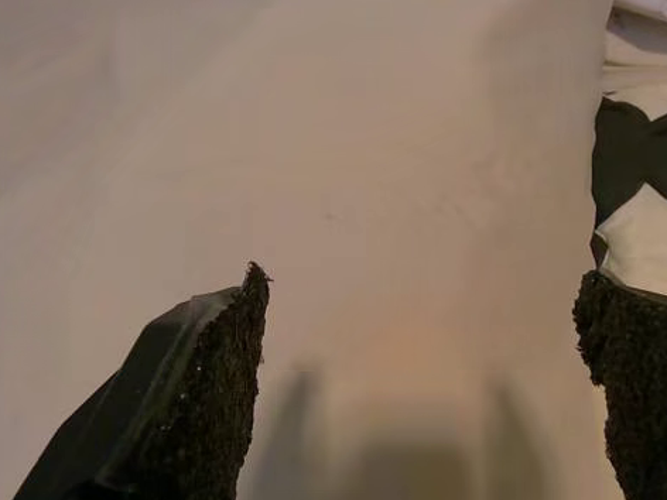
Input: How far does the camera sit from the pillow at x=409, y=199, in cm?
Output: 22.1
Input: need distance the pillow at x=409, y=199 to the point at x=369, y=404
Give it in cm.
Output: 8.2
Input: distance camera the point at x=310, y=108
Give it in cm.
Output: 25.4
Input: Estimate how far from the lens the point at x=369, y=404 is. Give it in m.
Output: 0.179
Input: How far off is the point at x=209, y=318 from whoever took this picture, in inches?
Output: 3.3
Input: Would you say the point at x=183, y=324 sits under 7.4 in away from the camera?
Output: yes
